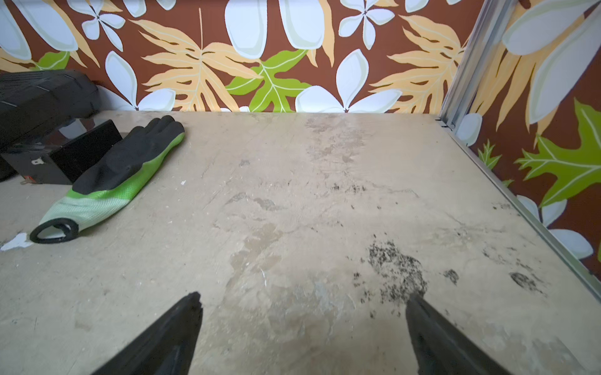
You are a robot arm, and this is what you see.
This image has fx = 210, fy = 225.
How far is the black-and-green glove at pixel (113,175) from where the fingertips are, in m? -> 0.306 m
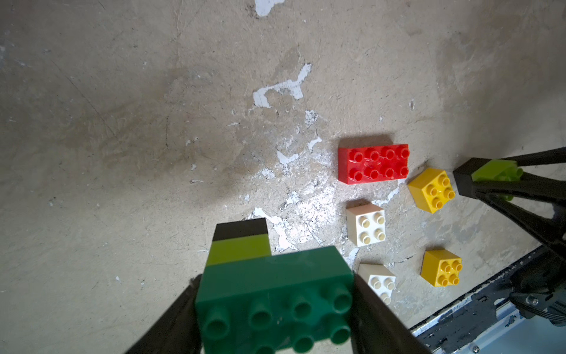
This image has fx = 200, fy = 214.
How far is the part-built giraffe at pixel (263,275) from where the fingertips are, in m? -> 0.019 m
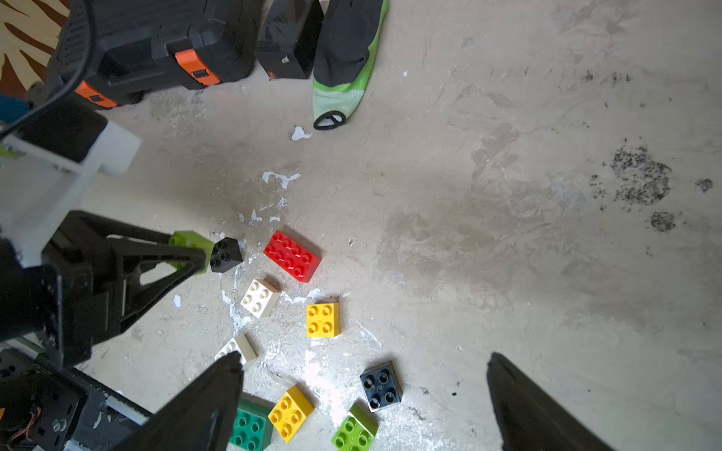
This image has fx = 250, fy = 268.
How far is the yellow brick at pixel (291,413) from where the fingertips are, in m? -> 0.221 m
